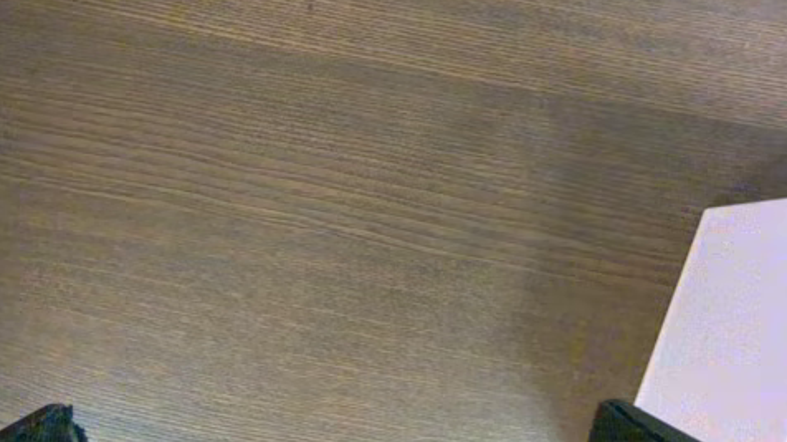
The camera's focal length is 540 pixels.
- Say the depth of the white-walled box near column 776, row 250.
- Around 241 mm.
- lateral delta fingertips to the white-walled box near column 776, row 250
- Right: 199 mm.
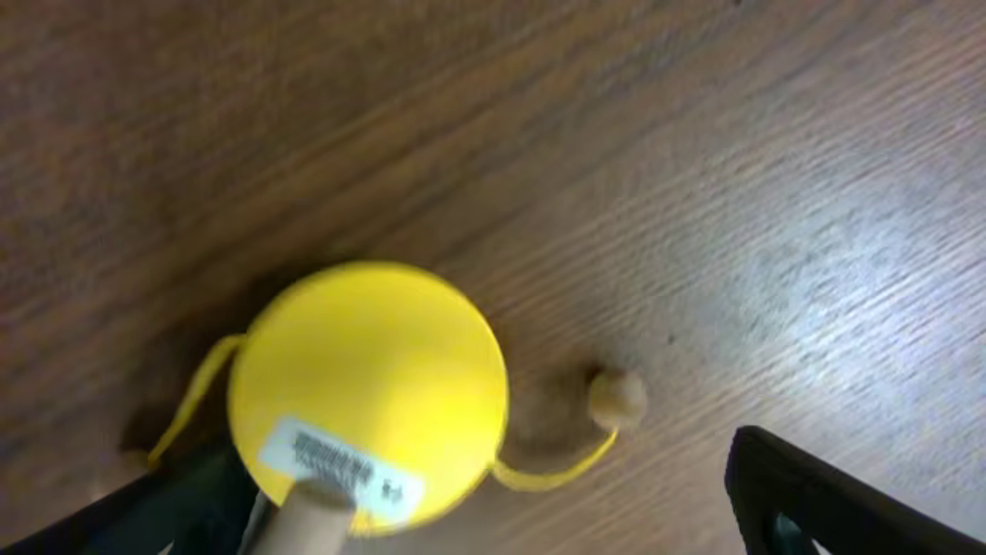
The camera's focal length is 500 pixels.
- Say the depth of the wooden handle near column 305, row 531.
- Around 75 mm.
- lateral delta fingertips to the wooden handle near column 305, row 531
- Left: 27 mm.
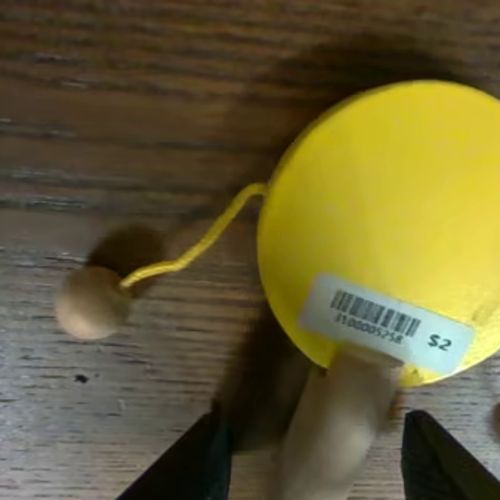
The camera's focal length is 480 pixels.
- Say the depth of the wooden handle near column 349, row 394.
- Around 79 mm.
- lateral delta fingertips to the wooden handle near column 349, row 394
- Right: 6 mm.
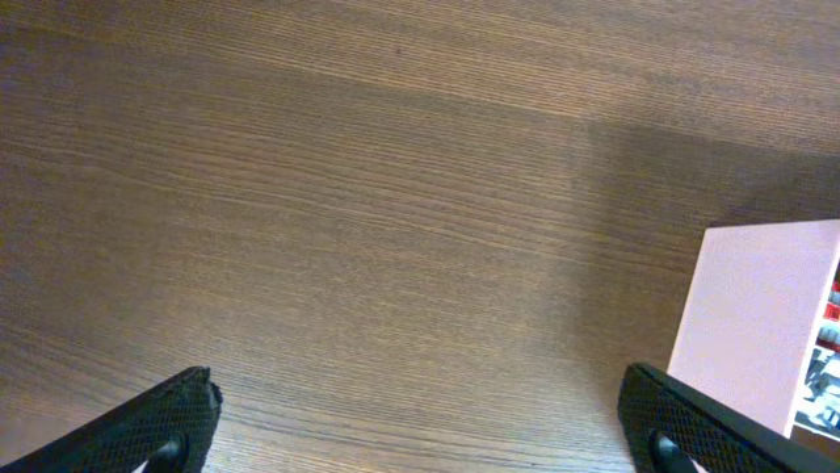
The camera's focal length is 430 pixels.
- Say the depth of the white-walled box near column 765, row 270.
- Around 235 mm.
- lateral delta fingertips to the white-walled box near column 765, row 270
- Right: 193 mm.
